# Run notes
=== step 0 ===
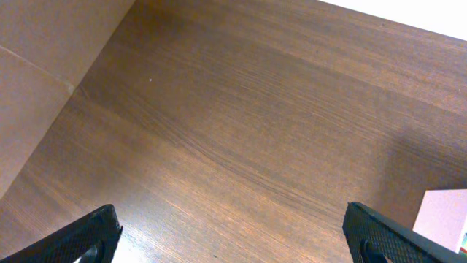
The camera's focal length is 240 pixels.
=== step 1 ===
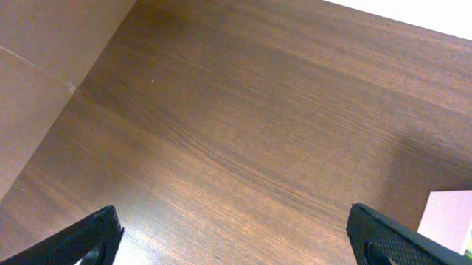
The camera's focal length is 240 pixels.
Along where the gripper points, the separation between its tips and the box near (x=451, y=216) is 6.5 inches.
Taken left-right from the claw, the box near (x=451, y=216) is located 11.3 inches right.
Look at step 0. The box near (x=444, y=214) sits 14.5 inches from the gripper's fingertips.
